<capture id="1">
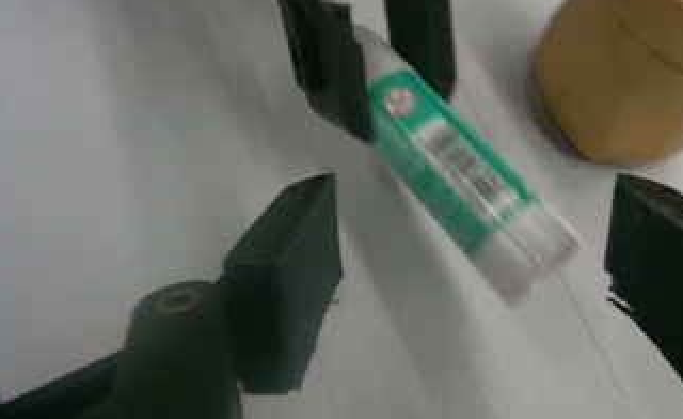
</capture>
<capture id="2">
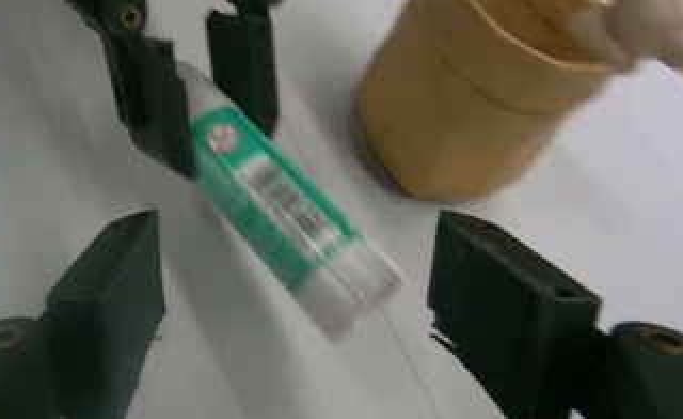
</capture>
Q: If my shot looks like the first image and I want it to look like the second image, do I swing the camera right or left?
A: right
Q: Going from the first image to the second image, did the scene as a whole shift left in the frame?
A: yes
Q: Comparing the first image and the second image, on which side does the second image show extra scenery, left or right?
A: right
